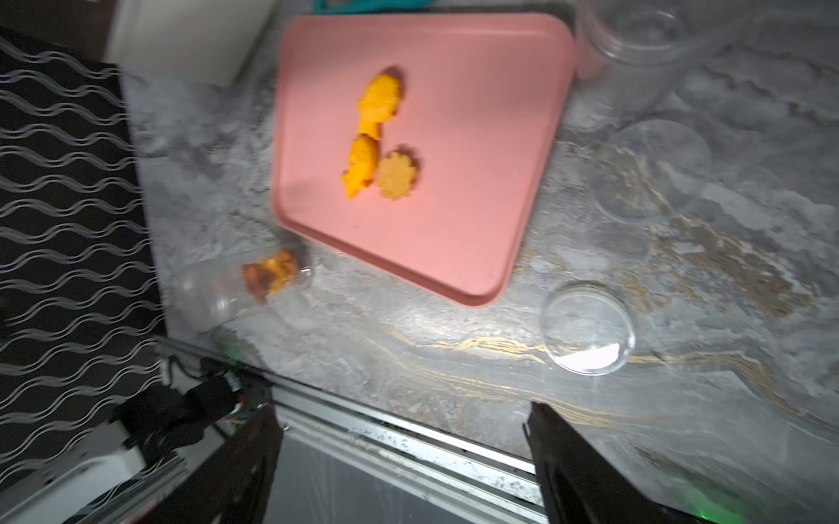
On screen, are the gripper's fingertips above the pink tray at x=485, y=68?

No

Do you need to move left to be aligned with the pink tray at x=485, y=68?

No

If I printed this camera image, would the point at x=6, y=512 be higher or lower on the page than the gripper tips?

Lower

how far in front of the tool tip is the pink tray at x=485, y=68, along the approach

About 22.0cm

